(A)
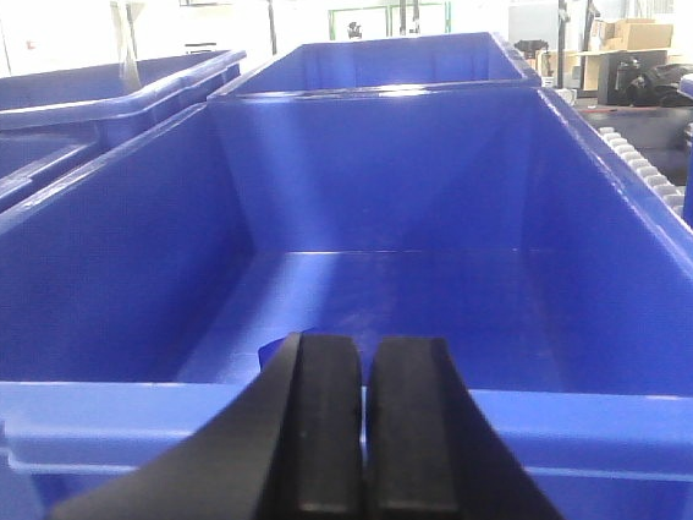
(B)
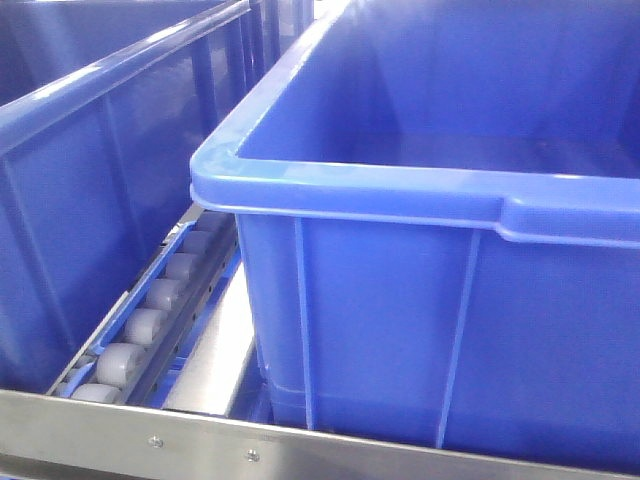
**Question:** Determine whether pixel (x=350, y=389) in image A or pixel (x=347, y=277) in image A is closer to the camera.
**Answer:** pixel (x=350, y=389) in image A

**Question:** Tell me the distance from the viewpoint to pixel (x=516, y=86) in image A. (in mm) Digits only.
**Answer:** 549

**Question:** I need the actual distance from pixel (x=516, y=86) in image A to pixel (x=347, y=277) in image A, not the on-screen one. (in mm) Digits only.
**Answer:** 237

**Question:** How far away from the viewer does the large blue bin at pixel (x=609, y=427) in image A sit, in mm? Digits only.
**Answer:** 162

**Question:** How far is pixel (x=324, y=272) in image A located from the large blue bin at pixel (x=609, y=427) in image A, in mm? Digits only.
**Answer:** 457

